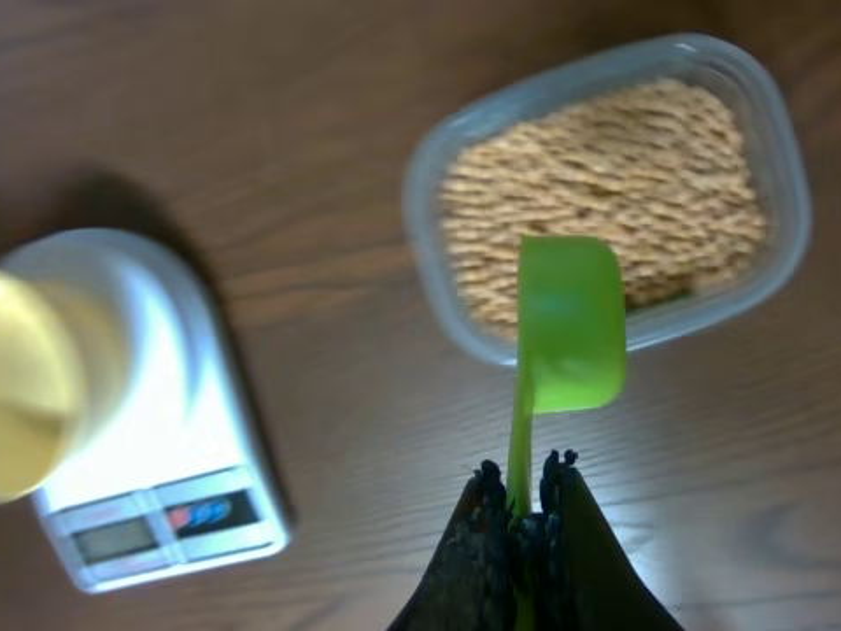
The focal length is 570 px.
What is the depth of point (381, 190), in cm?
32.5
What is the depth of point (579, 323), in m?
0.122
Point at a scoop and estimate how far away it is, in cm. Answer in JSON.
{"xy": [554, 344], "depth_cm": 12.1}
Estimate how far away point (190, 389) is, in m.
0.322
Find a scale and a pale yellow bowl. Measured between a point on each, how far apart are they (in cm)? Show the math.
Scale: pixel (156, 505), depth ~ 34.7 cm
Pale yellow bowl: pixel (16, 365), depth ~ 32.3 cm
Gap in the image plane ~ 11.0 cm
Depth gap = 34.7 - 32.3 = 2.4 cm
Straight-line distance = sqrt(gap in the image plane**2 + depth gap**2) = sqrt(11.0**2 + 2.4**2) = 11.3 cm
